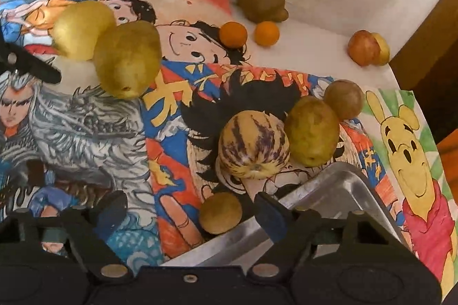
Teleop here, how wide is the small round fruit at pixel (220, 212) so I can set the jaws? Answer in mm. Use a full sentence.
The small round fruit at pixel (220, 212) has a width of 30 millimeters.
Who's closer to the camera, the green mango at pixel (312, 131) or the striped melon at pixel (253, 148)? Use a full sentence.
Of the striped melon at pixel (253, 148) and the green mango at pixel (312, 131), the one nearer the lens is the striped melon.
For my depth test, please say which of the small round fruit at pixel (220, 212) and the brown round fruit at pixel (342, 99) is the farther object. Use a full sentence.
Checking the small round fruit at pixel (220, 212) against the brown round fruit at pixel (342, 99), the farther from the camera turns out to be the brown round fruit.
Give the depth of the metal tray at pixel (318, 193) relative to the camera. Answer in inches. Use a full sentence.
The z-distance from the camera to the metal tray at pixel (318, 193) is 7.9 inches.
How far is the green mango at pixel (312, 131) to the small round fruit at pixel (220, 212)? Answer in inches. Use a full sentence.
In the real scene, the green mango at pixel (312, 131) and the small round fruit at pixel (220, 212) are separated by 3.8 inches, point to point.
